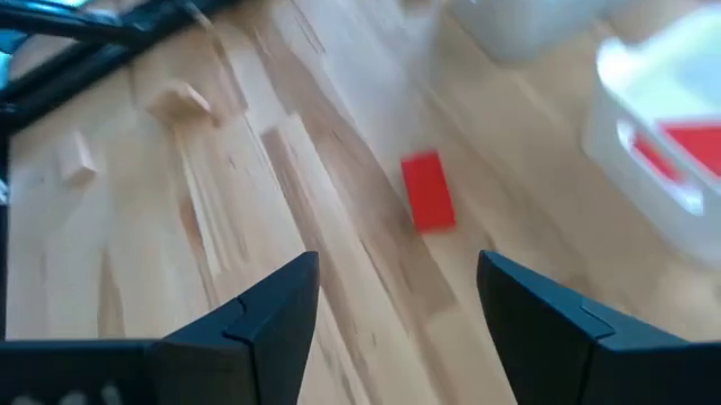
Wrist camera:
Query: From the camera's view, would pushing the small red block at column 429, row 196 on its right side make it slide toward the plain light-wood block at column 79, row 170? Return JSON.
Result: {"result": "yes"}
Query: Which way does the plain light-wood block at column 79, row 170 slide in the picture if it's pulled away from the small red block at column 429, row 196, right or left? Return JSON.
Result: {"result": "left"}
